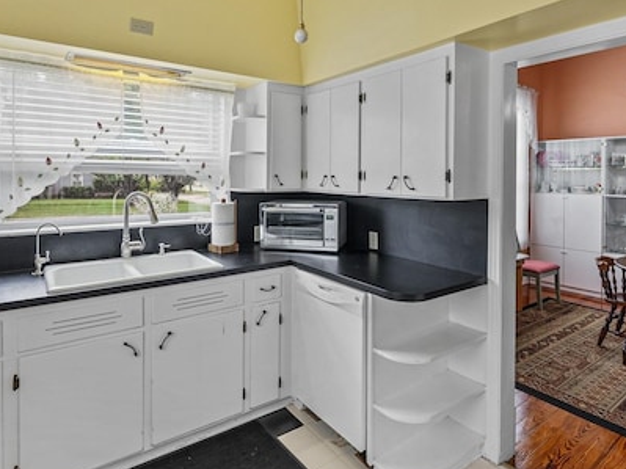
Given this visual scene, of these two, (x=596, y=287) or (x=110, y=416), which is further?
(x=596, y=287)

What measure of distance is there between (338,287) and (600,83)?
487cm

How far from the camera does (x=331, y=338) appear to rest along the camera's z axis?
2405mm

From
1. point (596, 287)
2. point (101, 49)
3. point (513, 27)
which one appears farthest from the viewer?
point (596, 287)

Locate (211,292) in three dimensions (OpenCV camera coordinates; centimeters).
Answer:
(-56, 30, 238)

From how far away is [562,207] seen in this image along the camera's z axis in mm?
5305

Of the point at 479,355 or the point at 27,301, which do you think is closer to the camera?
the point at 27,301

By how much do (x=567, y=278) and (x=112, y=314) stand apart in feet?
17.1

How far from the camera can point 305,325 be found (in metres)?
2.61

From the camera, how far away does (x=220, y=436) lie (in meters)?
2.55

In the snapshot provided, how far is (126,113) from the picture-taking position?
8.63ft

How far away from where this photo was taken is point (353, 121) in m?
2.67

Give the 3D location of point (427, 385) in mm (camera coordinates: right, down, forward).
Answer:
(620, 797, 2412)

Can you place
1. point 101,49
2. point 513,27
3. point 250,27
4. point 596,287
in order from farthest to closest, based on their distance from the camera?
point 596,287
point 250,27
point 101,49
point 513,27

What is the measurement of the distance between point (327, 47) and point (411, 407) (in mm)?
2187

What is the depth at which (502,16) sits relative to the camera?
1752mm

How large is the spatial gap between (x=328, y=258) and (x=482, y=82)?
1390mm

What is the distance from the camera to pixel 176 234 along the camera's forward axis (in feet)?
9.53

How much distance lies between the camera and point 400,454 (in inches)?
90.8

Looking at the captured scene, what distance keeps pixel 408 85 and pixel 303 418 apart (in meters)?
2.08

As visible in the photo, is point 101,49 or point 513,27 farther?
point 101,49

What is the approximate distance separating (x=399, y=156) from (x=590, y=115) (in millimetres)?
4223

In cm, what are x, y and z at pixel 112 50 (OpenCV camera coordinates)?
(-112, -103, 224)
